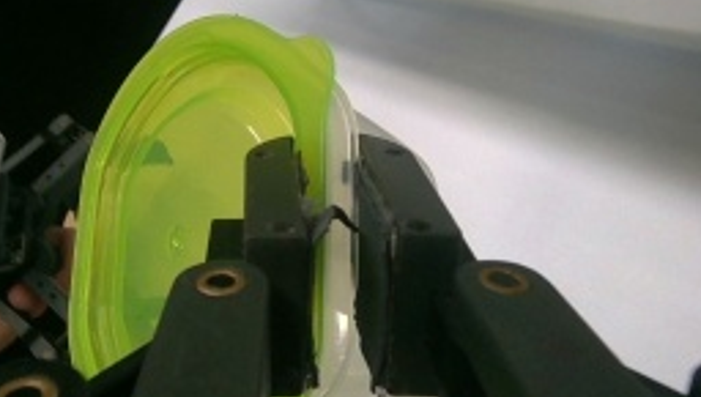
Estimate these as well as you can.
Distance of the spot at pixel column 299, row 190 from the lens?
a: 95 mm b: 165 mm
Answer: a
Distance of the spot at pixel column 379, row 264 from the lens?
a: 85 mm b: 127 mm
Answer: a
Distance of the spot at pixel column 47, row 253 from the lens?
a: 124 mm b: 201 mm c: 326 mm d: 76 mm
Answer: c
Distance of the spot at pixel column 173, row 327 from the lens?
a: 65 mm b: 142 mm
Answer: a
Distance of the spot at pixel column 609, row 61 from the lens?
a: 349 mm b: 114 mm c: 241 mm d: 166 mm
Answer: c
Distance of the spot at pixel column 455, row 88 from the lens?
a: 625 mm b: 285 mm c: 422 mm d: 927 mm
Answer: b
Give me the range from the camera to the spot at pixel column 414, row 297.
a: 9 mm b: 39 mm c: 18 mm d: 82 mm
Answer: d
